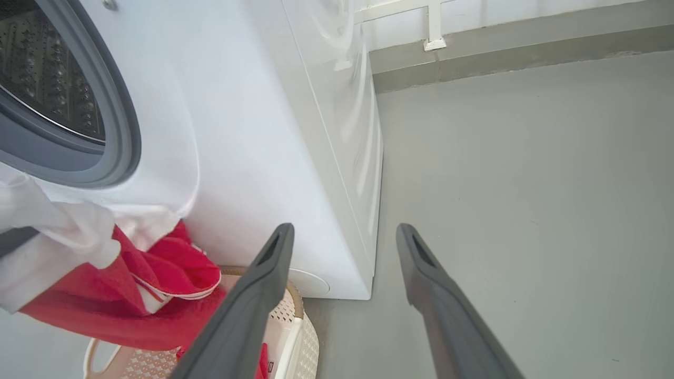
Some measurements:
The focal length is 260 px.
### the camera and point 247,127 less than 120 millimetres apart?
No

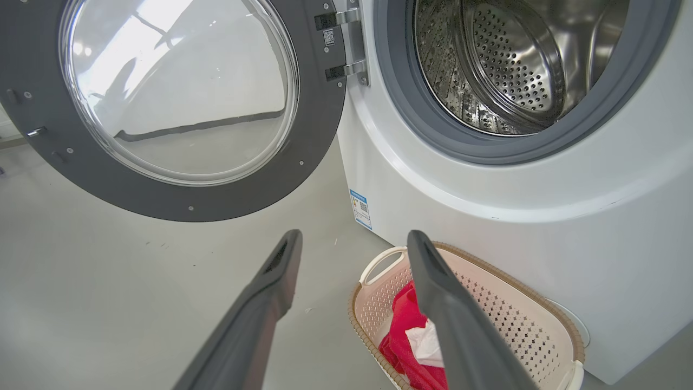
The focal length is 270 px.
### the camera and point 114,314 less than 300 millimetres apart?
No

